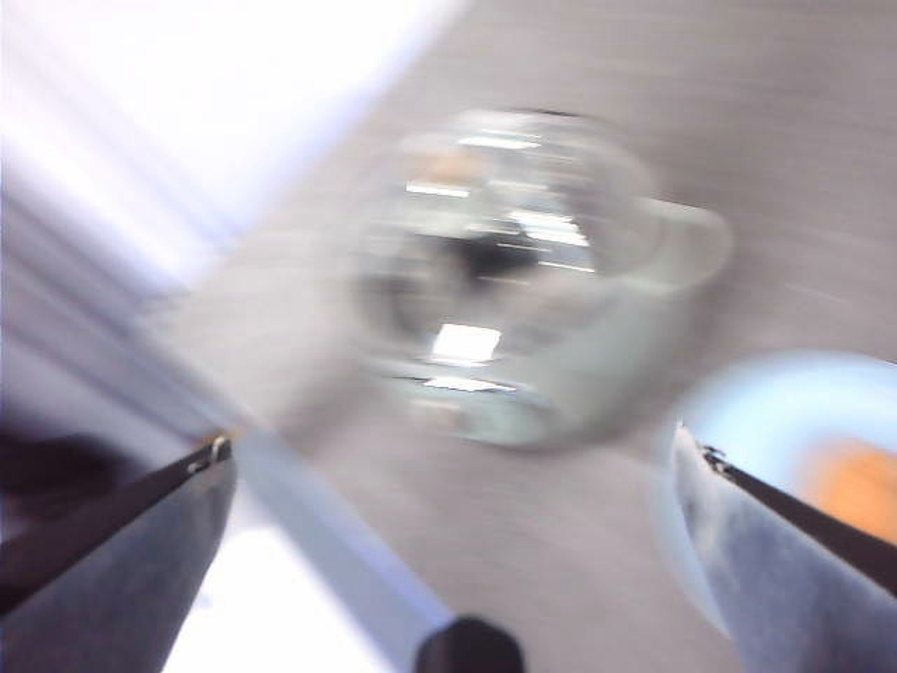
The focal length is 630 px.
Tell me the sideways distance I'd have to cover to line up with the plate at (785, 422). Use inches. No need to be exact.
right 9 in
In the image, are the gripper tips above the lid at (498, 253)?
no
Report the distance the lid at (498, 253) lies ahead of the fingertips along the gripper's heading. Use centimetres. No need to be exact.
approx. 43 cm
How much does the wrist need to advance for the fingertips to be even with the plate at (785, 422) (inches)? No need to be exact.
approx. 10 in
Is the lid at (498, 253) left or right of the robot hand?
right
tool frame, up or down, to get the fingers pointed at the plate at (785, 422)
down
